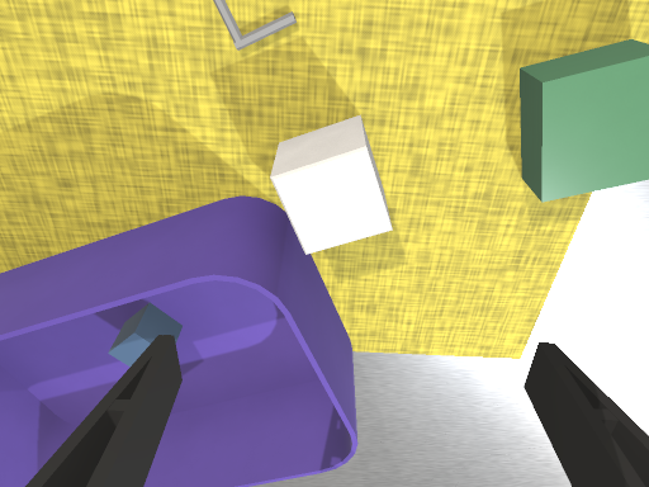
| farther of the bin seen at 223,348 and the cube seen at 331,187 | bin |
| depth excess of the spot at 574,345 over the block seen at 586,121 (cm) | 12.3 |
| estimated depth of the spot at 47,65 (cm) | 22.2 |
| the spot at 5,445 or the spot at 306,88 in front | spot at 306,88 |
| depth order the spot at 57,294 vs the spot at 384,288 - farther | spot at 384,288 |
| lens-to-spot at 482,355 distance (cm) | 33.5 |
